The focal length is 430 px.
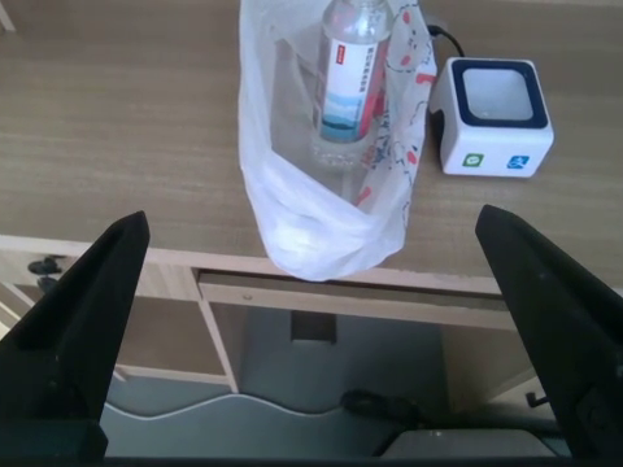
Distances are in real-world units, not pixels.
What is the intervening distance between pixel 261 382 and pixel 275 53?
73.3cm

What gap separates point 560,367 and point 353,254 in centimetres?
22.6

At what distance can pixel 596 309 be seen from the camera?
0.093 metres

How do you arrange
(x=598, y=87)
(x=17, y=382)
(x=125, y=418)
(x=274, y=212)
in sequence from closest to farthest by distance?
(x=17, y=382)
(x=274, y=212)
(x=598, y=87)
(x=125, y=418)

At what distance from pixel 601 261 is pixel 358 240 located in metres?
0.247

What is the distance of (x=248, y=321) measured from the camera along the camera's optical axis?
3.423 ft

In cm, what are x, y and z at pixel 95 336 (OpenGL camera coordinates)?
(-4.6, -2.2, -8.7)

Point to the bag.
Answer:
(323, 156)

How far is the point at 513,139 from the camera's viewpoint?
0.417 m

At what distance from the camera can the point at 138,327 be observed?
0.894 m

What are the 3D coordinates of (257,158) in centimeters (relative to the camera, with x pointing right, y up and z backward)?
(-3.9, 5.2, -30.2)

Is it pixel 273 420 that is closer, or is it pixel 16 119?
pixel 16 119

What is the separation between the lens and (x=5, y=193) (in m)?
0.393

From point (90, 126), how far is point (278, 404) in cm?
72.6

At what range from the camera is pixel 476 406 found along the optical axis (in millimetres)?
858

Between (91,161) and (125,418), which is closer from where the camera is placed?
(91,161)

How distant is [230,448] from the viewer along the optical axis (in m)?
0.900

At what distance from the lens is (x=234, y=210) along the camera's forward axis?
0.405m
